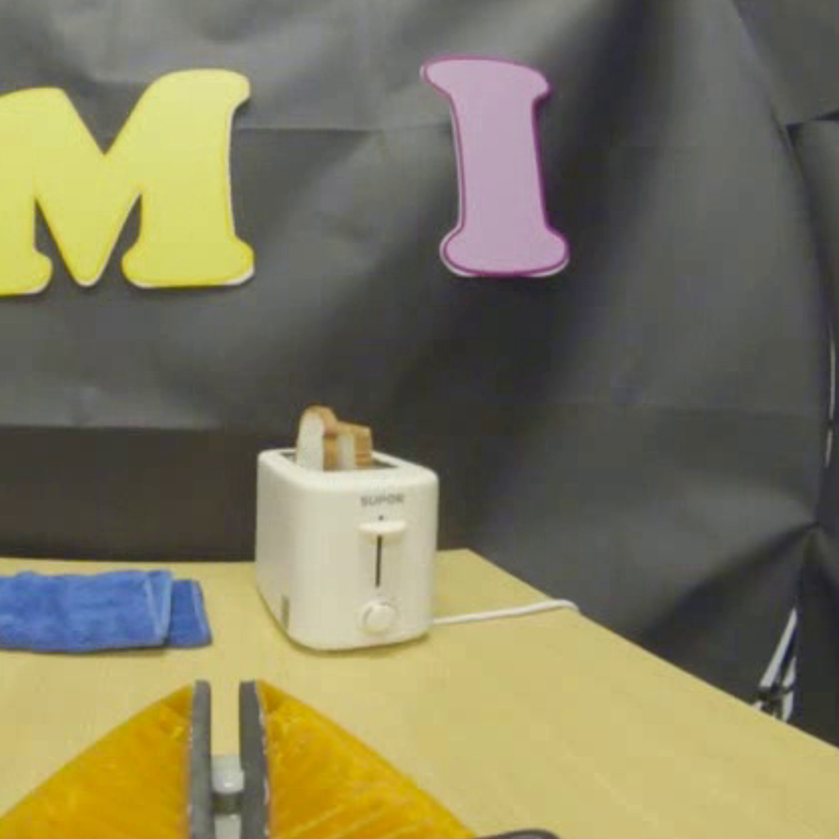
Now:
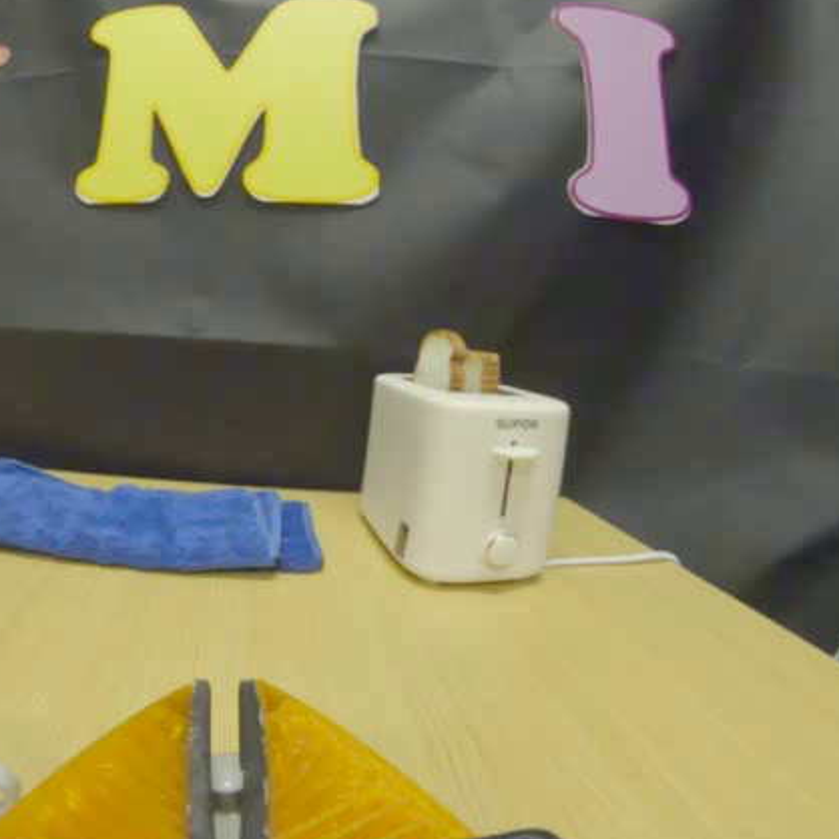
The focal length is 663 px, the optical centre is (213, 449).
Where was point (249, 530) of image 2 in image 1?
[139, 611]
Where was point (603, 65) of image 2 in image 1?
[473, 120]
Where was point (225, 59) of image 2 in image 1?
[102, 142]
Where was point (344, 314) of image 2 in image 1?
[224, 394]
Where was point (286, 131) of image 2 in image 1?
[161, 214]
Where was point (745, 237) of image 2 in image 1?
[629, 277]
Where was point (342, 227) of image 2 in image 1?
[219, 308]
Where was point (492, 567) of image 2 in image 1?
[372, 633]
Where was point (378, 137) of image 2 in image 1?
[251, 214]
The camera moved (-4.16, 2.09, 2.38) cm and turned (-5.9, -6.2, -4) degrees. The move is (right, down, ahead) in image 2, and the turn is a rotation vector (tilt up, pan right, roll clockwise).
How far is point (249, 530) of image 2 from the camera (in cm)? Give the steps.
In image 1: (139, 611)
Lens distortion: too large to triangulate
Estimated depth ~ 54.1 cm
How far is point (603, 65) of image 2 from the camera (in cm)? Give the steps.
In image 1: (473, 120)
Lens distortion: too large to triangulate
Estimated depth ~ 52.8 cm
